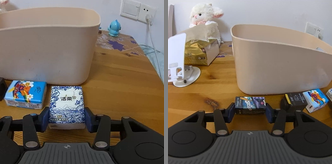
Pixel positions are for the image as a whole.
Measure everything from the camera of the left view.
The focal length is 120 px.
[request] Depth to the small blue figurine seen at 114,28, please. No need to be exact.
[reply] 411mm
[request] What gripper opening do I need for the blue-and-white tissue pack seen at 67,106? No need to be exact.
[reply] 40mm
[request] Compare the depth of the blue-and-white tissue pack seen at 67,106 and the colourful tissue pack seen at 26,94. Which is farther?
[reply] The colourful tissue pack
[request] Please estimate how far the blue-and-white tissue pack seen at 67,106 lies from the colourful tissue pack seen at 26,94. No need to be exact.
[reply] 79mm
